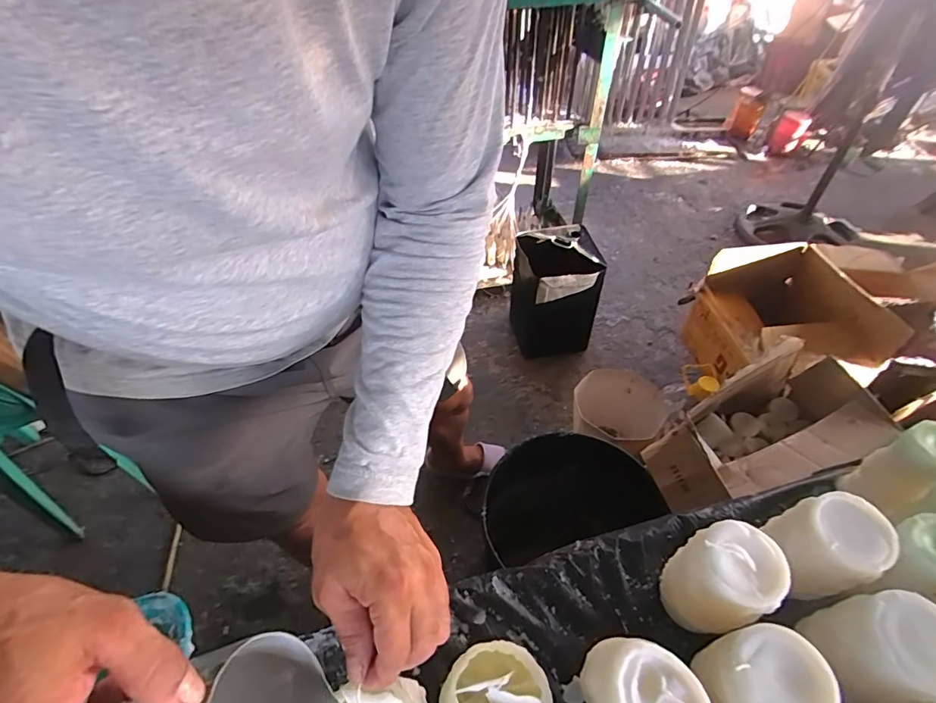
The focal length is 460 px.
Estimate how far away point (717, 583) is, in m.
0.335
